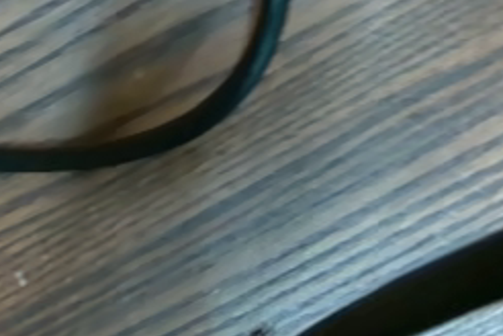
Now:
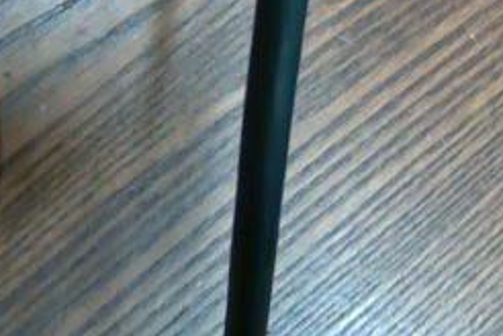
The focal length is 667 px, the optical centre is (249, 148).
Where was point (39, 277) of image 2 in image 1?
[294, 169]
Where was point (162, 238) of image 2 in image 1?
[426, 157]
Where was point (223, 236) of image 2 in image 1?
[488, 170]
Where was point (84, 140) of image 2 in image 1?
[371, 34]
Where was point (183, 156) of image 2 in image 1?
[468, 73]
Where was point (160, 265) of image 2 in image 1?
[417, 184]
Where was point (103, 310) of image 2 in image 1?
[348, 218]
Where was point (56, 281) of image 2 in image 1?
[308, 177]
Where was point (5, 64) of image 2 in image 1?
out of view
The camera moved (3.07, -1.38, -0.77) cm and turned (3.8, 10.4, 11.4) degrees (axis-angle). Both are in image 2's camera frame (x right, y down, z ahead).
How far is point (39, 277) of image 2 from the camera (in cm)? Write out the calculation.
Match in image 1: (294, 169)
Lens distortion: small
Without the rotation = (294, 169) rotated by (-3.8, -10.4, -11.4) degrees = (181, 216)
Disparity in x = 181 - 39 = 142 px
Pixels from centre = 181 - 249 = -68 px
Depth = (focal length * move right - pixels from centre * move ahead) / disparity = (667 * 3.07 - (-68) * (-0.77)) / 142 = (2047.69 - 52.36) / 142 = 1995.33 / 142 = 14.1 cm
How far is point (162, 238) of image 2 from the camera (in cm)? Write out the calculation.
Match in image 1: (426, 157)
Lens distortion: small
Without the rotation = (426, 157) rotated by (-3.8, -10.4, -11.4) degrees = (305, 178)
Disparity in x = 305 - 162 = 143 px
Pixels from centre = 305 - 249 = 56 px
Depth = (focal length * move right - pixels from centre * move ahead) / disparity = (667 * 3.07 - 56 * (-0.77)) / 143 = (2047.69 - (-43.12)) / 143 = 2090.81 / 143 = 14.6 cm
